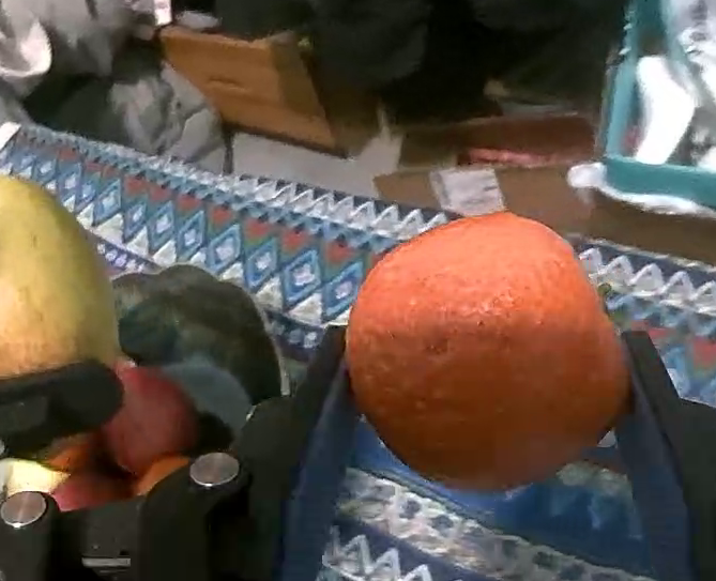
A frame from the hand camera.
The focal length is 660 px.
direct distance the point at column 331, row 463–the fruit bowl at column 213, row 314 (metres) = 0.335
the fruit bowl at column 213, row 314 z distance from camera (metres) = 0.421
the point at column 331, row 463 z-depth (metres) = 0.098
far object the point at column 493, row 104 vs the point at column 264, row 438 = point at column 493, row 104
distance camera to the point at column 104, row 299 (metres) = 0.168
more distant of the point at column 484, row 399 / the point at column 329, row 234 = point at column 329, row 234
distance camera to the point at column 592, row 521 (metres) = 0.314
